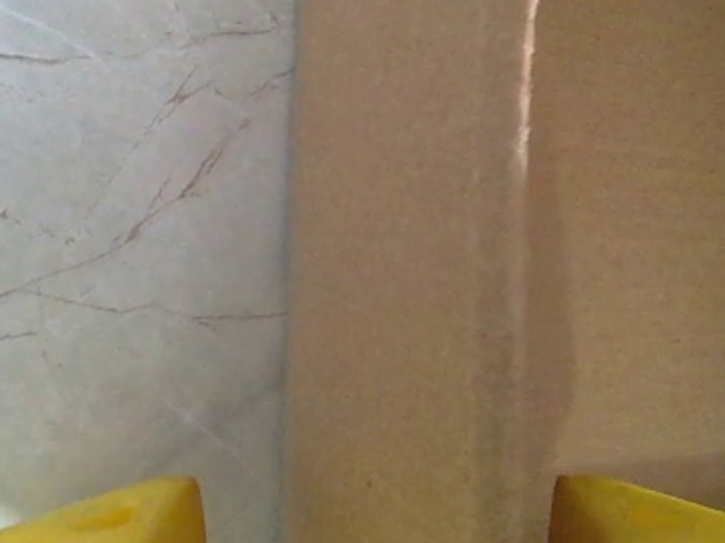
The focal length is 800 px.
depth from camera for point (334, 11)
3 inches.
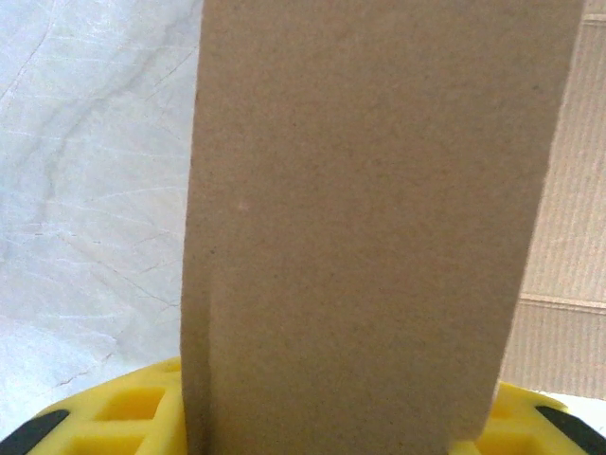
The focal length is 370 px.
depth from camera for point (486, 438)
2 inches.
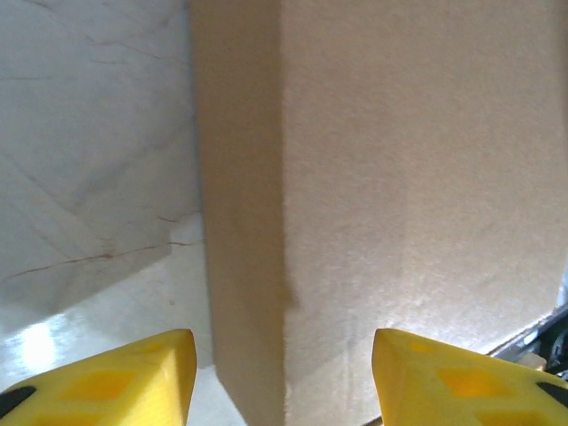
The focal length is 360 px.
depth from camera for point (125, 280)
4 inches.
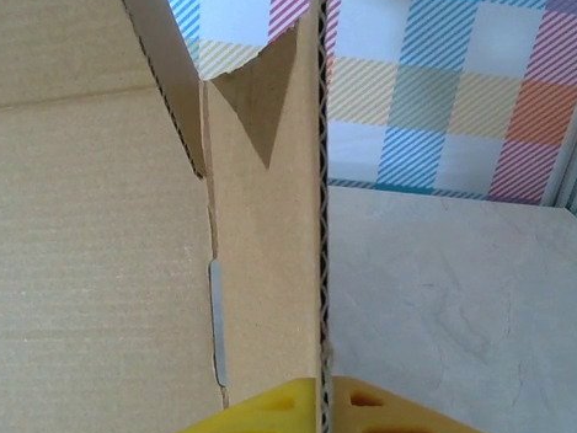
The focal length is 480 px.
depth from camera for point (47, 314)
7 inches.
